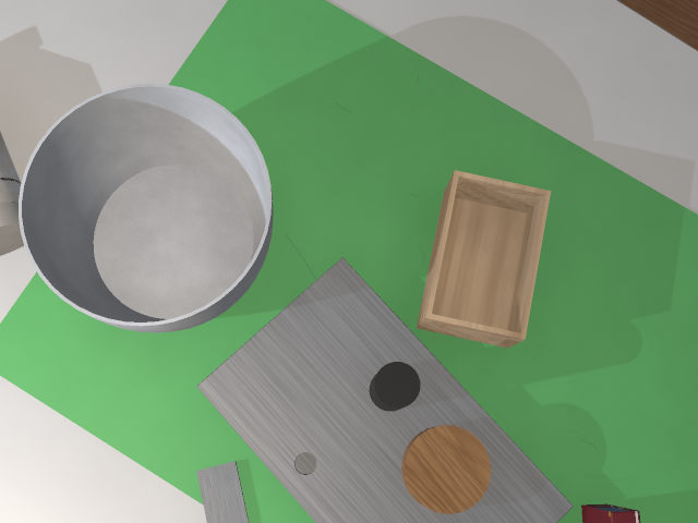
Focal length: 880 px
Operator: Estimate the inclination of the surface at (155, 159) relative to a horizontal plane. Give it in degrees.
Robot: 69
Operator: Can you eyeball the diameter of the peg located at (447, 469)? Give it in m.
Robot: 0.052
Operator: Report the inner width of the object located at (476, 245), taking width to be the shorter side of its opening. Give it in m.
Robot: 0.055
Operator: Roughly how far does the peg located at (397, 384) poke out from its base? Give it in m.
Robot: 0.052
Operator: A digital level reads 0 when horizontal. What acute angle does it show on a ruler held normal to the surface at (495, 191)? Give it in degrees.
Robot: 0
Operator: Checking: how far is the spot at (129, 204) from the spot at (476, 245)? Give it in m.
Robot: 0.234
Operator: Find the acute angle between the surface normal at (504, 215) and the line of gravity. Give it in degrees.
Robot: 1
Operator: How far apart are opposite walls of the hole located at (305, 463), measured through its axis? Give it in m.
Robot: 0.014
